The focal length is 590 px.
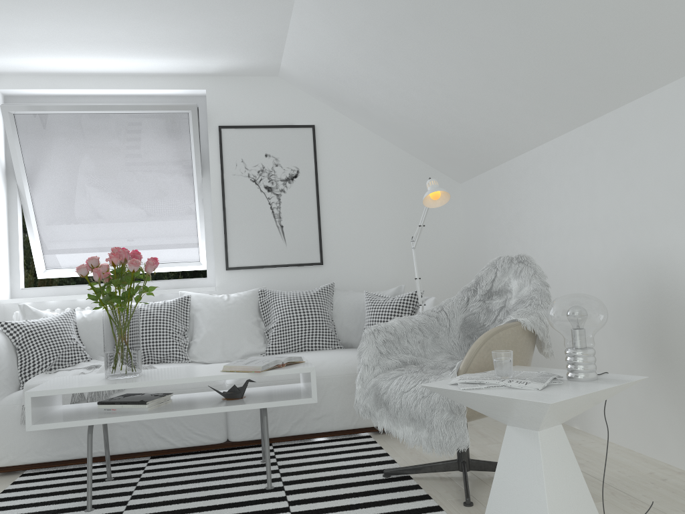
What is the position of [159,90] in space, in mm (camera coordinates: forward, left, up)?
(4351, 1342, 1224)

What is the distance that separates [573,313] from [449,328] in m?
1.09

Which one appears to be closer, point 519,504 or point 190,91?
point 519,504

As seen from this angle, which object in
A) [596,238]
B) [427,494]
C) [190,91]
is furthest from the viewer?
[190,91]

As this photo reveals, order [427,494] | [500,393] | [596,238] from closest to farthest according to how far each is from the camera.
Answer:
1. [500,393]
2. [427,494]
3. [596,238]

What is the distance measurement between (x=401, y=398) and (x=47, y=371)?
217 cm

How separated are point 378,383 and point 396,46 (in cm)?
185

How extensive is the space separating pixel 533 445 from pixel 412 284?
2786mm

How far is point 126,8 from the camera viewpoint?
3312mm

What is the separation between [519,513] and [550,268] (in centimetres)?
191

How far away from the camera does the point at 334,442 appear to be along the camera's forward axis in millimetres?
3311

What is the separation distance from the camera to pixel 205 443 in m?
3.22

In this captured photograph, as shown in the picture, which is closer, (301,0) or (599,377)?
(599,377)

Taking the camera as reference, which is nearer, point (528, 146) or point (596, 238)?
point (596, 238)

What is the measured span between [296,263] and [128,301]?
1894 millimetres

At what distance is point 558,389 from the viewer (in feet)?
5.80

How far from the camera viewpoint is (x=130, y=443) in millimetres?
3145

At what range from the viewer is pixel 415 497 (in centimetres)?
238

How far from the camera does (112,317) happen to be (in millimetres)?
2673

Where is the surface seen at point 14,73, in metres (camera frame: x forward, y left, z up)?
(4.13, 2.28, 1.28)

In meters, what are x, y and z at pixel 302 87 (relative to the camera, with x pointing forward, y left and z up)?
(4.48, 0.31, 1.28)

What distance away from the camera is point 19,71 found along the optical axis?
13.5 feet

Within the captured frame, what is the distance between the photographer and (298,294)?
13.1 ft
